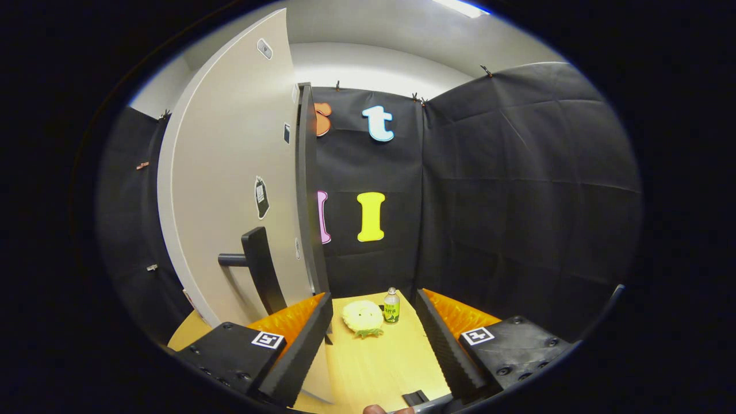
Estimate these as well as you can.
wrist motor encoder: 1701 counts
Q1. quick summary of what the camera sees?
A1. A gripper points at a wooden surface holding a pale plush-like item and a small bottle, with an open door on the left and black curtains with colourful letters behind.

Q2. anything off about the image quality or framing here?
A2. It's a wide fisheye view with heavy distortion and black corners around the round image.

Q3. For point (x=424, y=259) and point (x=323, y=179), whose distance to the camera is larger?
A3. Point (x=424, y=259).

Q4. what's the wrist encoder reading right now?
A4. The wrist motor encoder reads 1701 counts.

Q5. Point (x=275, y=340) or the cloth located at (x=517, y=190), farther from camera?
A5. The cloth located at (x=517, y=190).

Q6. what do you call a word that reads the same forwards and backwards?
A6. It's called a palindrome.

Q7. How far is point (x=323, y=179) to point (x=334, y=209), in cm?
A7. 18.9 centimetres.

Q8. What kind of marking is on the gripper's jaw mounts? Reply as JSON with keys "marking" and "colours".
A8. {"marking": "square fiducial-style tags", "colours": ["black", "white"]}

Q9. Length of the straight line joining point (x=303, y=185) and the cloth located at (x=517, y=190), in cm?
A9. 72.8 centimetres.

